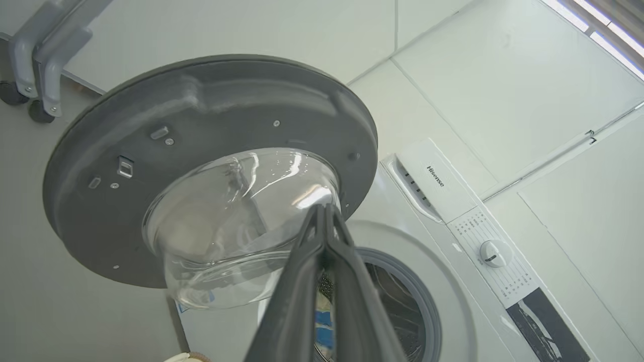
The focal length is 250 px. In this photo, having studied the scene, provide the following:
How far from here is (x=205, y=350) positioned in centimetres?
57.4

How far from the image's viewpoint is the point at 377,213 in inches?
21.33

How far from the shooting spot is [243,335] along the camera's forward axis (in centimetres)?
56.1

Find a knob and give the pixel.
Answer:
(495,253)

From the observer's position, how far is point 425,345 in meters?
0.48

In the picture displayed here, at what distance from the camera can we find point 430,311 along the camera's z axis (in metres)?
0.49

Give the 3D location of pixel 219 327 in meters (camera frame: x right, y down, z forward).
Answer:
(-0.248, 0.364, 0.580)

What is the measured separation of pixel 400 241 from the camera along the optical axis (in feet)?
1.73

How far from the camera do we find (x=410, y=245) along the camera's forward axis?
521 mm

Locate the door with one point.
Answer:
(200, 110)

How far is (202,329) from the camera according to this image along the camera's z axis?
58.8 centimetres
